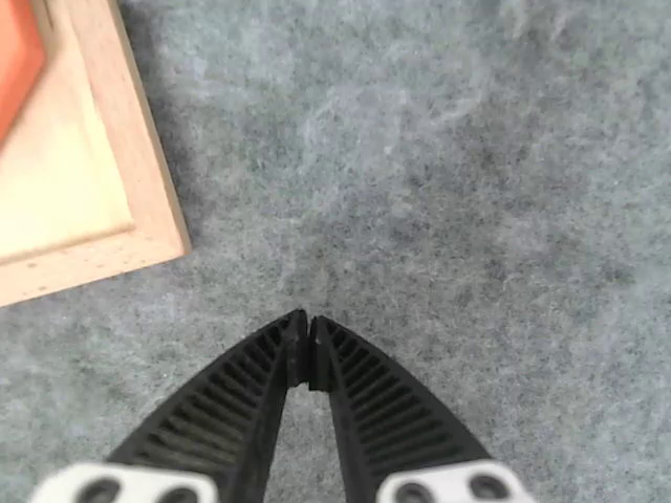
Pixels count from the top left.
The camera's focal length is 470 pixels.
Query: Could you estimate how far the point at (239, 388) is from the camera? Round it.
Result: 10 centimetres
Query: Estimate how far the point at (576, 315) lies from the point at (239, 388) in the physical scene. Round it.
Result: 11 centimetres
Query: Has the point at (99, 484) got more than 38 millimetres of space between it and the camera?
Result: Yes
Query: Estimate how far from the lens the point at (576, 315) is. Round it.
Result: 15 centimetres
